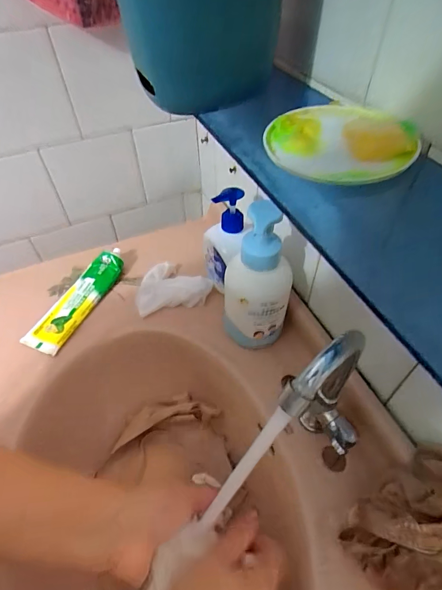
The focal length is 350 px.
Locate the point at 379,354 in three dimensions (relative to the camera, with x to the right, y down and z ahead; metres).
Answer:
(0.162, 0.061, 0.361)

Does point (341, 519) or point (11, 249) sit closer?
point (341, 519)

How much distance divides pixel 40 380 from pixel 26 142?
353 mm

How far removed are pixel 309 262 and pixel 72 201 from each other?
17.63 inches

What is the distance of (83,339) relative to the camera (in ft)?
1.578

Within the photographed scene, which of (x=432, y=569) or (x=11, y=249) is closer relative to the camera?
(x=432, y=569)

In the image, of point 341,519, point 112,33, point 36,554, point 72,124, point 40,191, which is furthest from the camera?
point 40,191

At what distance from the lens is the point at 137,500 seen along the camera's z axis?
295 mm

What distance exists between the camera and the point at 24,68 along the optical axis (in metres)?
0.467

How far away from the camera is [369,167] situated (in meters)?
0.227

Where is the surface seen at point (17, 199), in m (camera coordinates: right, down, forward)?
(-0.340, -0.160, 0.588)

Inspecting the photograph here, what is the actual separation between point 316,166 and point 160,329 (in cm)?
33.7

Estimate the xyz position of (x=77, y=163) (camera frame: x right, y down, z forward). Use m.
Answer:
(-0.239, -0.219, 0.588)

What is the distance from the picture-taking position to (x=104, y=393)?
1.566ft

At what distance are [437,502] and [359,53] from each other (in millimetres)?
473

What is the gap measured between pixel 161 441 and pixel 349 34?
21.33 inches

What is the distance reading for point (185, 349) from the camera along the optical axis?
0.497 meters

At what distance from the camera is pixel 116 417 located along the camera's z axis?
0.479m

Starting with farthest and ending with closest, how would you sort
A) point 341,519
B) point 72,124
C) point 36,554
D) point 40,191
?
point 40,191 > point 72,124 > point 341,519 > point 36,554

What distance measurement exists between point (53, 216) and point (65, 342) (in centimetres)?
28.0

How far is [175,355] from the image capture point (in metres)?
0.495

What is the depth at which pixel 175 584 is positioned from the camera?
29.8 cm

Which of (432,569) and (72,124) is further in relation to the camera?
(72,124)
